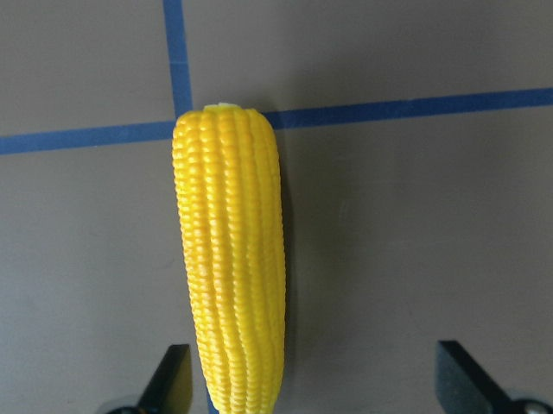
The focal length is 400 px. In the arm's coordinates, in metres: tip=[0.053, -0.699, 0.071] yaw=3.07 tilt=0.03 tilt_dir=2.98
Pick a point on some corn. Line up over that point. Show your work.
Corn: at (230, 259)
Where the gripper would land: (297, 296)
Gap right in the picture ~ -0.032 m
Gap up in the picture ~ 0.034 m
Picture right, in the arm's axes = (cos(yaw), sin(yaw)) = (cos(3.07), sin(3.07)) = (-0.997, 0.072)
Picture up, in the arm's axes = (-sin(yaw), cos(yaw)) = (-0.072, -0.997)
Move = gap right * picture right + gap up * picture up = -0.032 * (-0.997, 0.072) + 0.034 * (-0.072, -0.997) = (0.029, -0.036) m
Target = tip + move = (0.053, -0.699) + (0.029, -0.036) = (0.082, -0.735) m
Distance to move = sqrt(0.029**2 + (-0.036)**2) = 0.046 m
Lined up already (within 0.02 m)? 0.046 >= 0.02, so no
